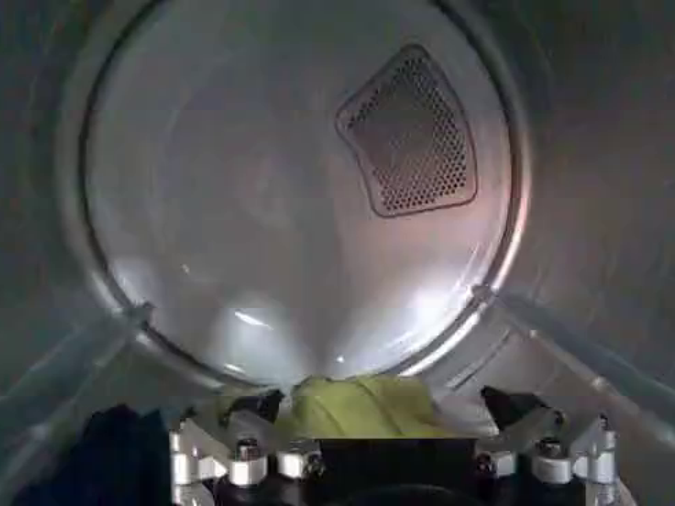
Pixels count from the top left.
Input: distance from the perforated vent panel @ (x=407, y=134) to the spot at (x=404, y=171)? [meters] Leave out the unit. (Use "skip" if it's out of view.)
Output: 0.052
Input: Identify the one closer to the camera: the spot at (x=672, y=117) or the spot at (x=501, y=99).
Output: spot at (x=672, y=117)
